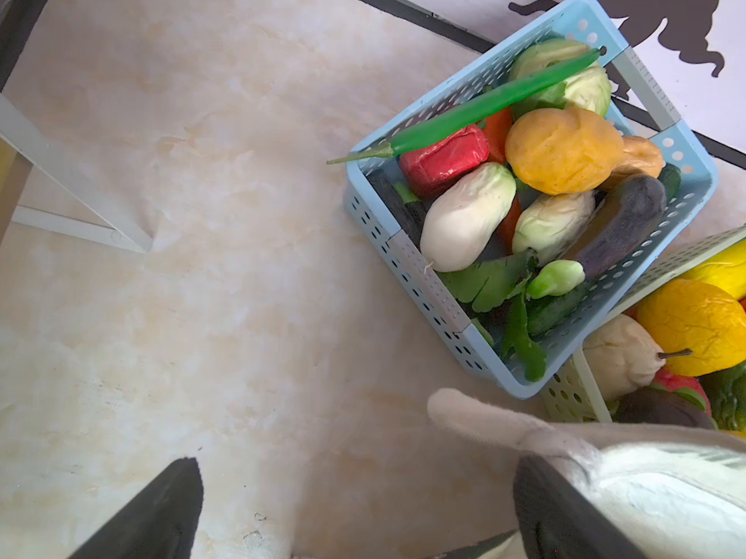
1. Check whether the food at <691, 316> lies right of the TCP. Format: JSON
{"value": true}
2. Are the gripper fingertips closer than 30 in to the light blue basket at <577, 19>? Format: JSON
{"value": true}
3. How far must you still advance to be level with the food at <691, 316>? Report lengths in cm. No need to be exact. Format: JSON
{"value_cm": 18}
